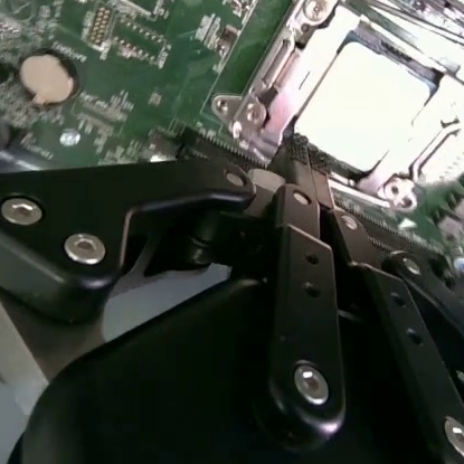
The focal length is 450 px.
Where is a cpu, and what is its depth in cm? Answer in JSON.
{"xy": [366, 100], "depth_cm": 17.1}
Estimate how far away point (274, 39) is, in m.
0.165
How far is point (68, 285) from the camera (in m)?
0.066
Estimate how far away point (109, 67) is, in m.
0.176
